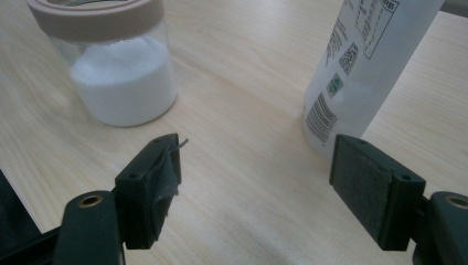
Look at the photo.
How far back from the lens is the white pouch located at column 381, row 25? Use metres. ~0.110 metres
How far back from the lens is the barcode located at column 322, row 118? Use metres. ~0.167 metres
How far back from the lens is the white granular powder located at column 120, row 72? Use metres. ~0.164 metres
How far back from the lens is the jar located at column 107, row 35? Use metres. ~0.141 metres
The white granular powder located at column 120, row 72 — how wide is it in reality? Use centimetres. ~7.1 centimetres
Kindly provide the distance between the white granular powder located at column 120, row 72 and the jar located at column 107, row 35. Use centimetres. ~2.8 centimetres
